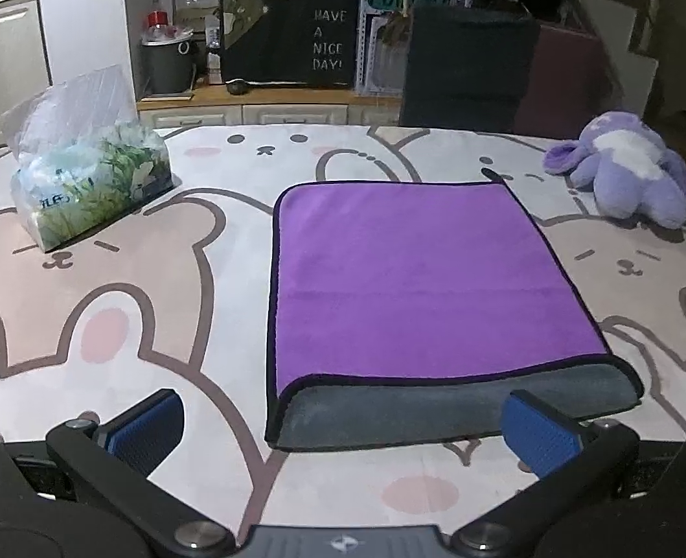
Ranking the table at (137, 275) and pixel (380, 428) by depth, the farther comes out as the table at (137, 275).
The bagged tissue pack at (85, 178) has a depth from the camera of 43.6 centimetres.
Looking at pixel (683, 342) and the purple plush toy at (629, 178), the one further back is the purple plush toy at (629, 178).
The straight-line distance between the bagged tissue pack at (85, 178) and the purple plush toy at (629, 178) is 63.1 centimetres.
